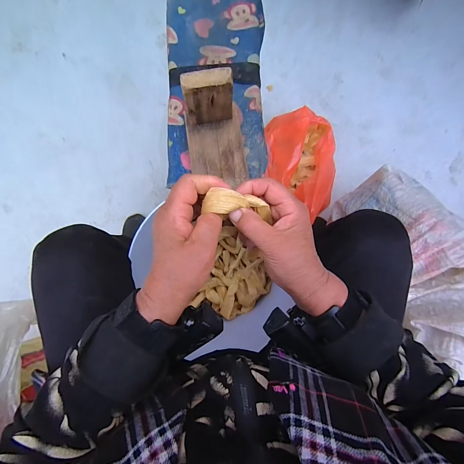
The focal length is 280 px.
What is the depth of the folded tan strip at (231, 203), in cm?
27.1
